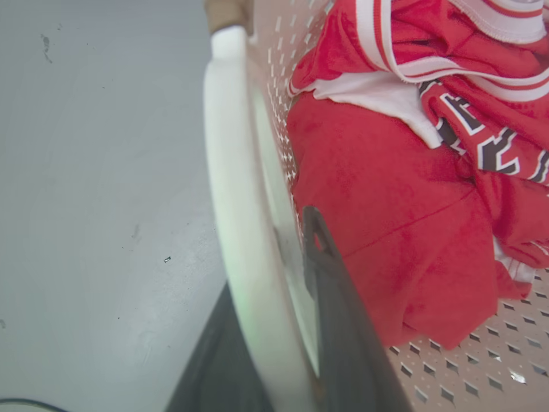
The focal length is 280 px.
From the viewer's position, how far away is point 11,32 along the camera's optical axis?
0.367m

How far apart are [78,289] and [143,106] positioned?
0.253 metres

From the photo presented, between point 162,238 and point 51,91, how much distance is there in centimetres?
23.4

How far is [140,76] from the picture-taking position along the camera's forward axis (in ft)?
1.144

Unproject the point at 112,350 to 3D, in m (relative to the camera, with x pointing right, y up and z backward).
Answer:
(-0.211, -0.190, -0.386)

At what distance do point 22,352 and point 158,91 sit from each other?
0.387 meters

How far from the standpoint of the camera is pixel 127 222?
1.231 feet

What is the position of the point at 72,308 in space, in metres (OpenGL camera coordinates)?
(-0.265, -0.135, -0.389)

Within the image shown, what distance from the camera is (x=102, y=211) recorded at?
375mm

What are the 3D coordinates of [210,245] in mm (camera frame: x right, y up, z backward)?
(-81, -50, -372)

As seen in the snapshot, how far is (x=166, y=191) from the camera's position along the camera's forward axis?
0.368 meters

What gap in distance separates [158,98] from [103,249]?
0.674 feet

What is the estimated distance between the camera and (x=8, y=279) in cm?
38.9

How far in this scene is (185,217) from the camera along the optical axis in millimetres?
369

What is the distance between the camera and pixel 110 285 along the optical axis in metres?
0.384

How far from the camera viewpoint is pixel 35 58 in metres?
0.367

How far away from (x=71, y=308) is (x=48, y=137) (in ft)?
0.734

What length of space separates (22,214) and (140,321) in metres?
0.210
